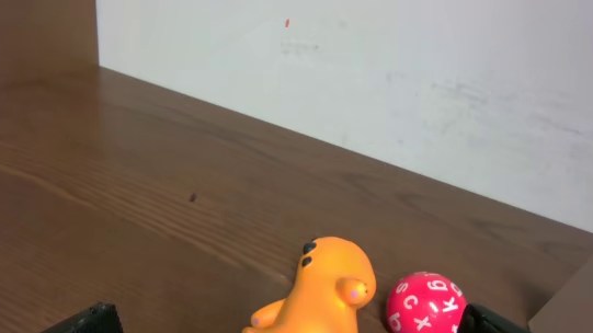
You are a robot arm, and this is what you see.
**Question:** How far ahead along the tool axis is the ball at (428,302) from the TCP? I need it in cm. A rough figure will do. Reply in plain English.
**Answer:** 15 cm or so.

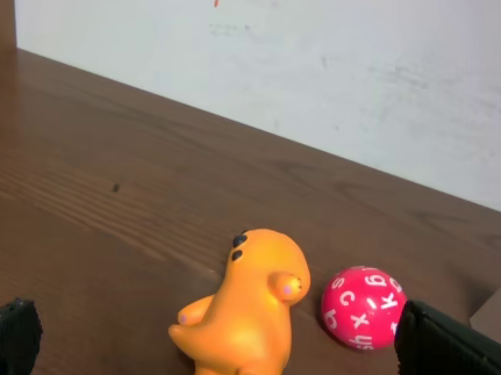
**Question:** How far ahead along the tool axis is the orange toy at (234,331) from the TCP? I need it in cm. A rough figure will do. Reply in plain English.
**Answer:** 9 cm or so.

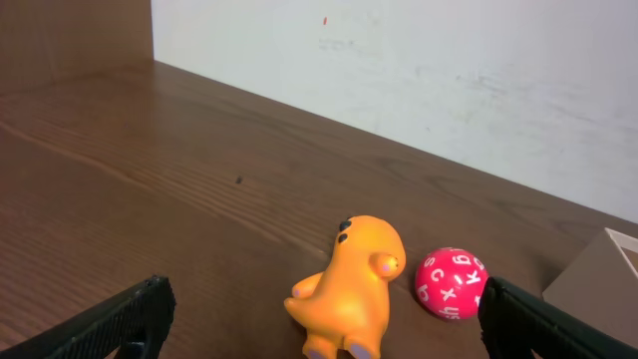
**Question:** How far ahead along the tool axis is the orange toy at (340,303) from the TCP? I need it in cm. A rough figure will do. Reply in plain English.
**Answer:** 9 cm or so.

